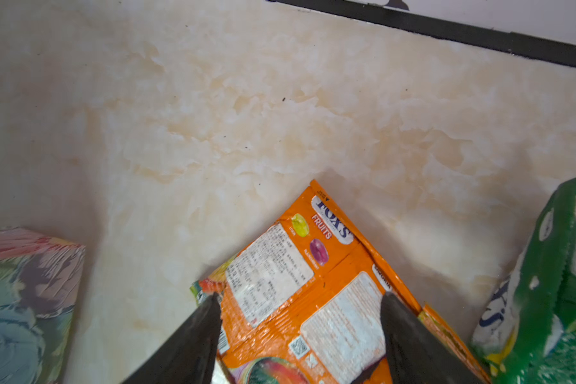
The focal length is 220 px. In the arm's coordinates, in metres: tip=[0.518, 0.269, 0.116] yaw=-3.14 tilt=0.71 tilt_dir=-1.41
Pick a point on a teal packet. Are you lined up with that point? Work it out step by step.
Teal packet: pixel (546, 320)
Spot straight below the gripper: (308, 278)
Error right in the image ≈ 0.133 m
Error up in the image ≈ -0.014 m
Image right, in the arm's axes = (cos(yaw), sin(yaw)) = (cos(-3.14), sin(-3.14)) = (-1.000, -0.002)
Image up, in the arm's axes = (-sin(yaw), cos(yaw)) = (0.002, -1.000)
Move = error right × image right + error up × image up = 0.133 × (-1.000, -0.002) + (-0.014) × (0.002, -1.000) = (-0.133, 0.014) m
Target = tip + move = (0.518, 0.269) + (-0.133, 0.014) = (0.385, 0.283) m
Length of the move = √((-0.133)² + 0.014²) = 0.134 m
Lined up (within 0.02 m)? 0.134 ≥ 0.02, so no
